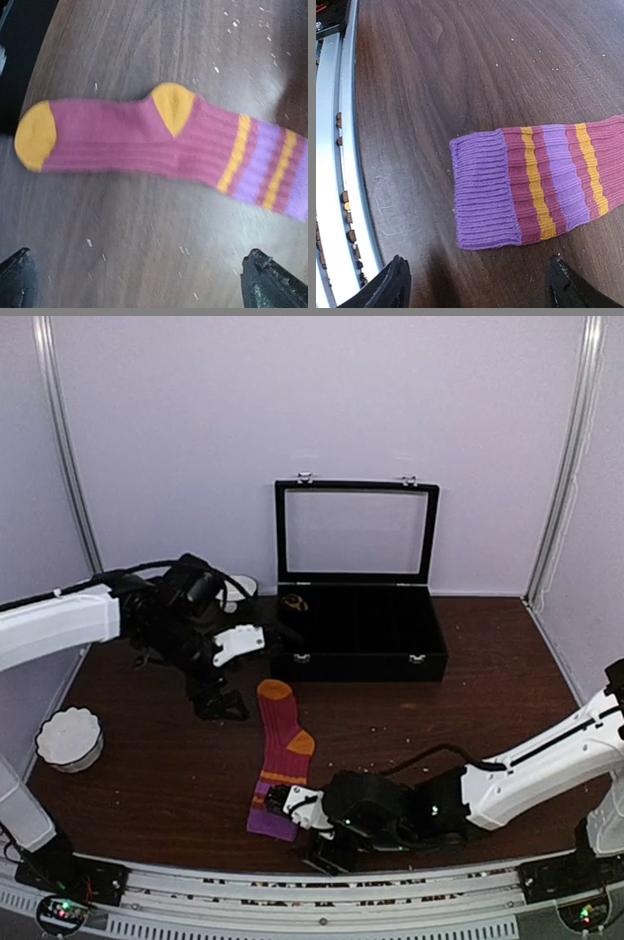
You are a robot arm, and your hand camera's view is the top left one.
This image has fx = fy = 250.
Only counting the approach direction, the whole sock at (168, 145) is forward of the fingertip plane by 15 cm.
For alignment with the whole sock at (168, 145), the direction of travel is right.
